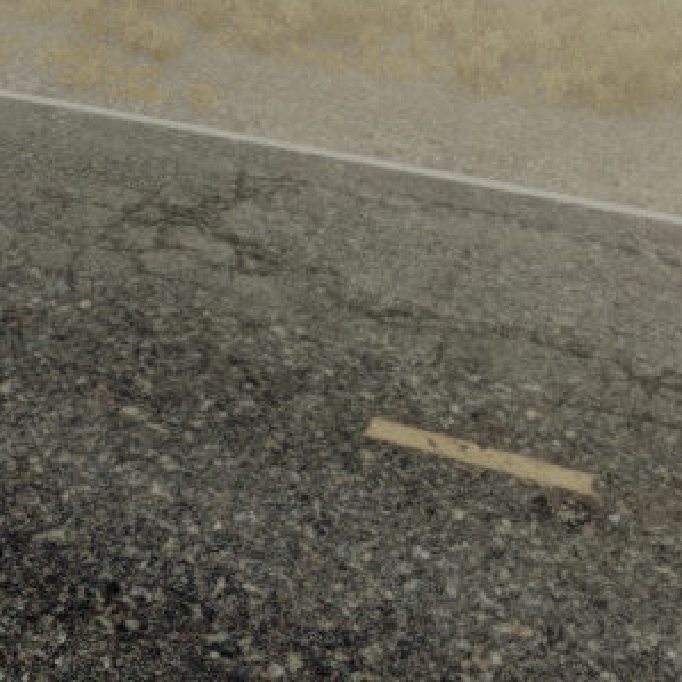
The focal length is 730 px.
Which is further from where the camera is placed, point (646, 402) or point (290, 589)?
point (646, 402)

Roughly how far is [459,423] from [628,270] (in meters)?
2.53

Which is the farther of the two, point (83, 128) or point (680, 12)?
point (680, 12)

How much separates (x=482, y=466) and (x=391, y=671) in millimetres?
1601

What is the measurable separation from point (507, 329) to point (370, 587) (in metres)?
2.61

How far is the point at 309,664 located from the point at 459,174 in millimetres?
5524

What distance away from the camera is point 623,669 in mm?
4013

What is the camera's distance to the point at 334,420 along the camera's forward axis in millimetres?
5422

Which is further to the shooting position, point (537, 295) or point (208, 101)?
point (208, 101)

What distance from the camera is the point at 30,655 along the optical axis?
4277 millimetres

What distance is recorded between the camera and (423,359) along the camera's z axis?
5.86 meters

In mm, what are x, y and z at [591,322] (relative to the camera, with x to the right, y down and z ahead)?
(2146, -132, 6137)

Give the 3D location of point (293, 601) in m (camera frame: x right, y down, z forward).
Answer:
(-0.29, 1.63, 4.42)

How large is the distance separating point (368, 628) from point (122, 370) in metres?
2.88

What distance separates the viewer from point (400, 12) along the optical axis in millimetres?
11550

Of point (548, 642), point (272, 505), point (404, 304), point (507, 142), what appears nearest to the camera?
point (548, 642)

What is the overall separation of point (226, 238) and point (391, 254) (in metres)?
1.57

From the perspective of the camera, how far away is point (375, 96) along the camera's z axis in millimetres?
9584

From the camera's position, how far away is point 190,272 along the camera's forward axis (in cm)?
674

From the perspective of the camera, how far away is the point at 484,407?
5472 millimetres

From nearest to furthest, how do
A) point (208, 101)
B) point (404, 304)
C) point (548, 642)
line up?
point (548, 642), point (404, 304), point (208, 101)

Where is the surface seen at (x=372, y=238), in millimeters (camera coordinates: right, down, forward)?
(326, -943, 7092)

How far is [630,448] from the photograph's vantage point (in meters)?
5.15
